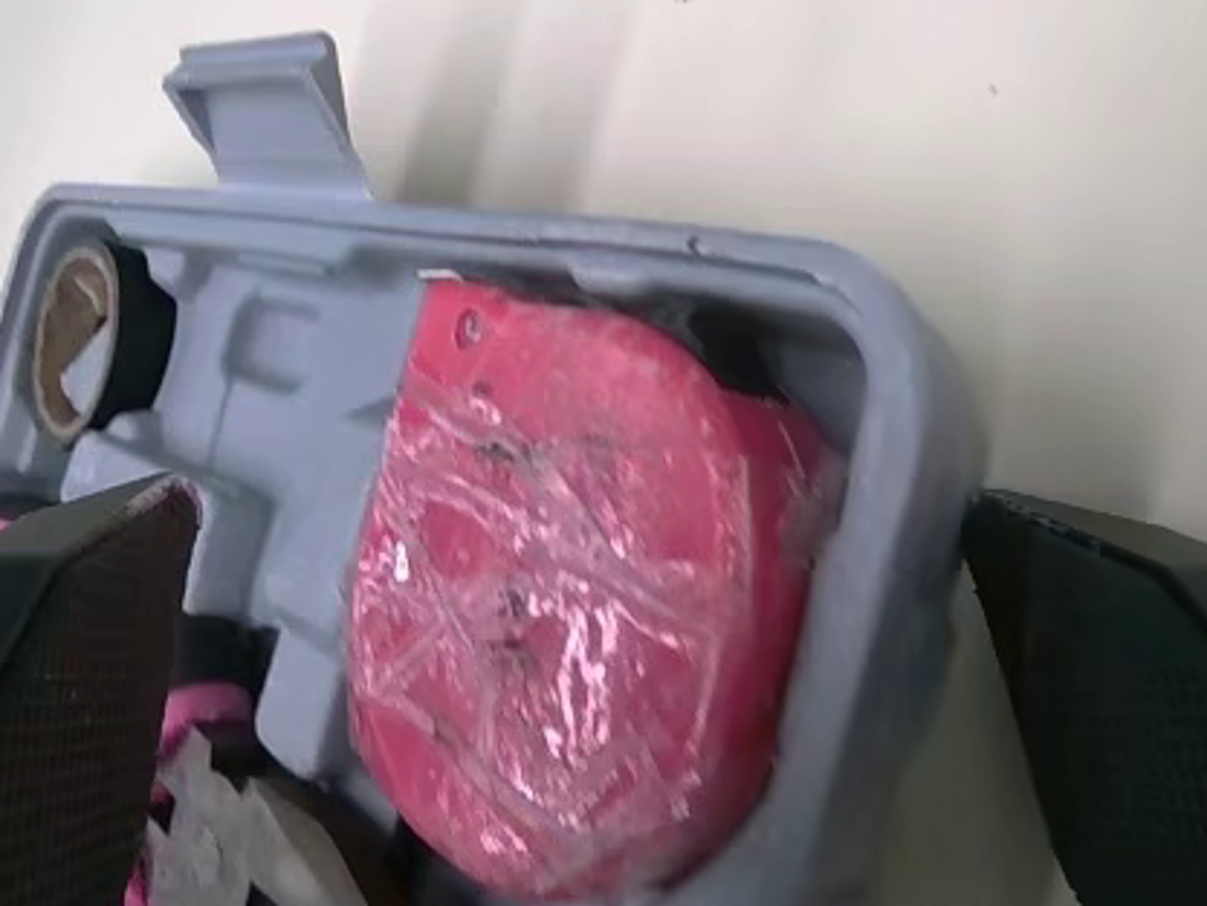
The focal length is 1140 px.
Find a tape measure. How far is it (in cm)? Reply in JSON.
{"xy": [571, 603], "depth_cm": 10.0}
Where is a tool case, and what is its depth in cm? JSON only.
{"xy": [890, 493], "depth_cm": 8.2}
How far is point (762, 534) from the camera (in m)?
0.088
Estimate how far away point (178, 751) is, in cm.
14.6
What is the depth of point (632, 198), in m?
0.134
